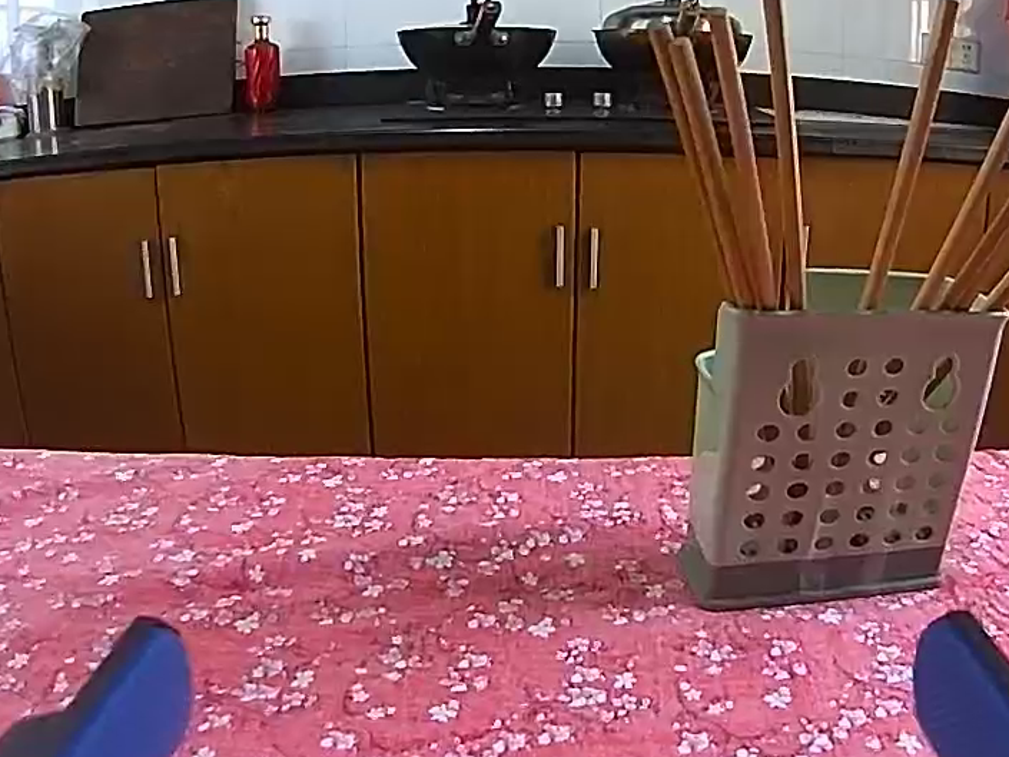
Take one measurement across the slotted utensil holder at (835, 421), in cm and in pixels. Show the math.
Real size ≈ 16.0 cm
Edges: (825, 599), (860, 271)
Size in the image = √((860 - 825)² + (599 - 271)²) = 330 px
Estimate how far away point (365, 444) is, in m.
1.686
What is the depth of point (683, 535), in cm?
46.3
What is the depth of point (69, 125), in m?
1.911
